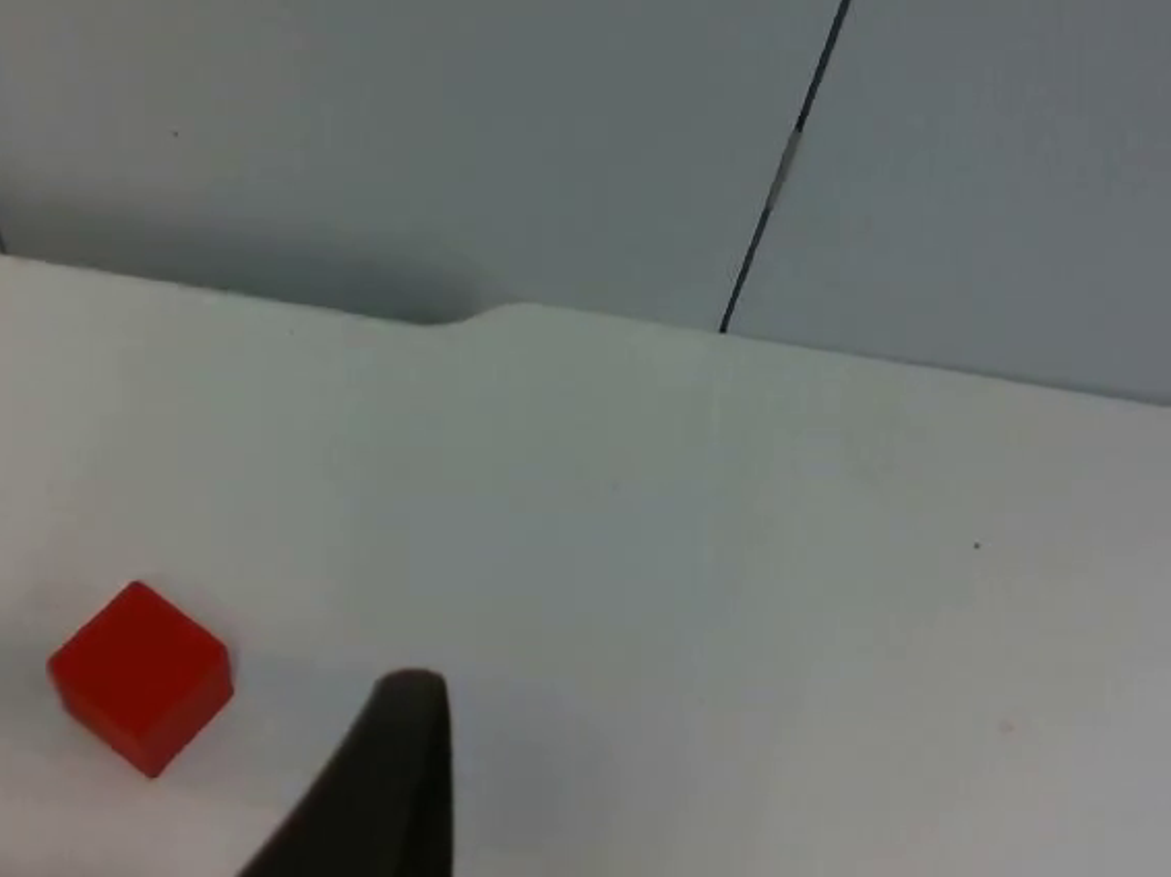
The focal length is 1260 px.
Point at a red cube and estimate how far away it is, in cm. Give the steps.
Pixel: (143, 675)
Opposite edges: (87, 624), (200, 728)
Span in pixels = √((200 − 87)² + (728 − 624)²) = 154 px
Physical span ≈ 6.1 cm
Depth = focal length × physical span / span in pixels = 1260 × 6.1 / 154 = 49.9 cm
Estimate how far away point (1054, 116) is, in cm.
53.6
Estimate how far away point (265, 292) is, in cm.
70.2
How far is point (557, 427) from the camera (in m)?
0.631
